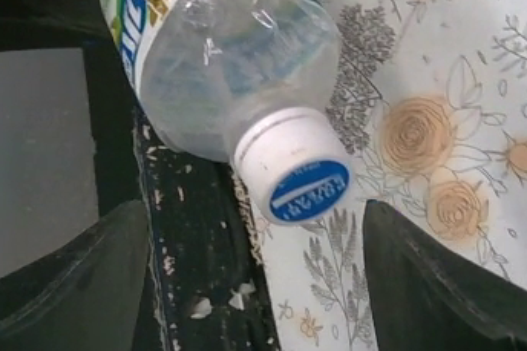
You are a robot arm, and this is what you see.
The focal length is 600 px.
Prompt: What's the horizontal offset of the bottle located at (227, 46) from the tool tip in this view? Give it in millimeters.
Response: left 9 mm

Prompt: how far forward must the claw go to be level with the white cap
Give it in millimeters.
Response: 17 mm

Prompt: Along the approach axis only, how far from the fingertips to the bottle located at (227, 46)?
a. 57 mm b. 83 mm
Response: a

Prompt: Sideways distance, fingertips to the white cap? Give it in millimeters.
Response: right 9 mm

